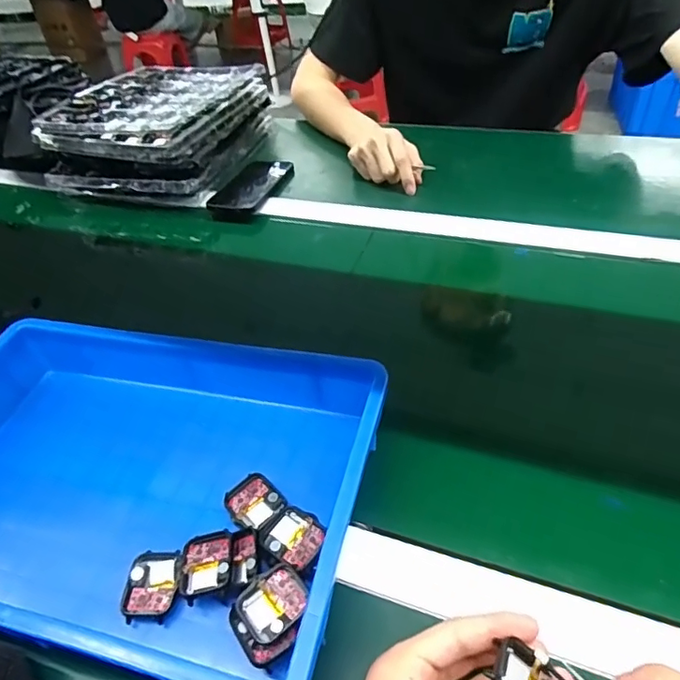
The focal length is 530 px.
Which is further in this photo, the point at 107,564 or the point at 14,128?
the point at 14,128

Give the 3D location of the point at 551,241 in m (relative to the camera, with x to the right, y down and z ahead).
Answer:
(0.296, -0.139, 0.751)

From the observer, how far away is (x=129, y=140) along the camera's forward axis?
0.784 metres

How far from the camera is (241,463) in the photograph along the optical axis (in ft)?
1.466

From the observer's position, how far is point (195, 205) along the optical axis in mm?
786

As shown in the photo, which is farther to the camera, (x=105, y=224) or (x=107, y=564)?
(x=105, y=224)

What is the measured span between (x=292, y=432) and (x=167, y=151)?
0.493 meters

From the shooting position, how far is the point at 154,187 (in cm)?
77.2

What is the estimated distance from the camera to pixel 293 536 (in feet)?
1.232

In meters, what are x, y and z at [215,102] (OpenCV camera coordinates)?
(-0.191, -0.365, 0.822)

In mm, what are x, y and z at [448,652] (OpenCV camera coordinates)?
(58, 168, 287)

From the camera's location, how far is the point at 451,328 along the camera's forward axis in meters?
1.238

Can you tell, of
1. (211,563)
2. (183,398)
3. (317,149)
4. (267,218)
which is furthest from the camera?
(317,149)

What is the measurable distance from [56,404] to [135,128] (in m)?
0.460

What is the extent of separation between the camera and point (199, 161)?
77.6 cm

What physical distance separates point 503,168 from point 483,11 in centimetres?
29.3

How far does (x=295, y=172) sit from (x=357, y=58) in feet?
0.978

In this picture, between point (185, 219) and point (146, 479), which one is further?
point (185, 219)

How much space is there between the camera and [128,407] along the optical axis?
0.505 meters

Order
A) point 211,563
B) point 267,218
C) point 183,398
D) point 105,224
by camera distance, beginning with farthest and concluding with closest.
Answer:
point 105,224 → point 267,218 → point 183,398 → point 211,563

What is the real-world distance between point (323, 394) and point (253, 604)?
0.175m

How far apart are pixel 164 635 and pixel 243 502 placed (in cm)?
10.0

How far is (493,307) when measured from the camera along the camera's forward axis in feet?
3.862
